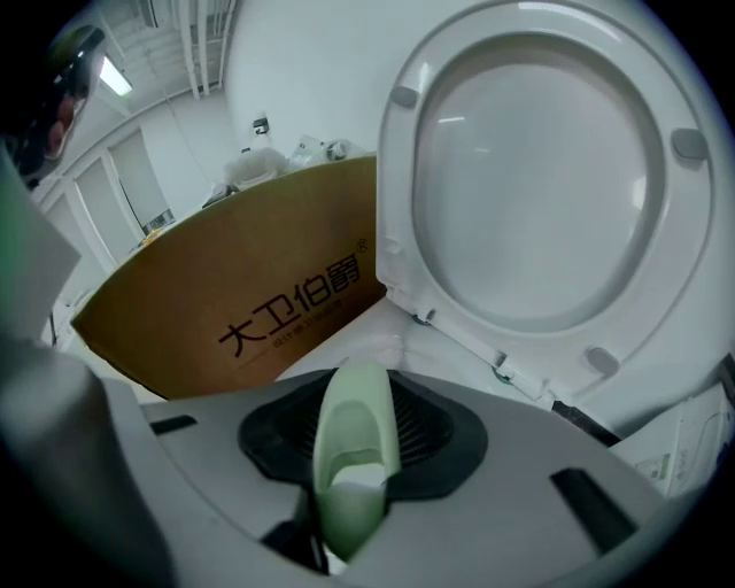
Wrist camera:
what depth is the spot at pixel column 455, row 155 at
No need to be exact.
14 centimeters
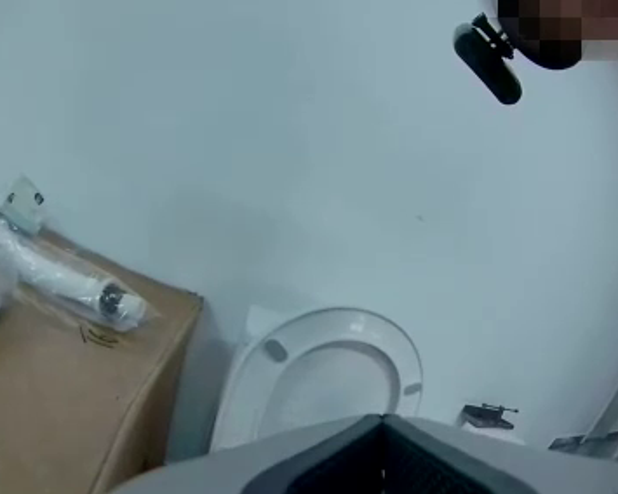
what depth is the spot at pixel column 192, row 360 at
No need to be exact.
59 centimeters
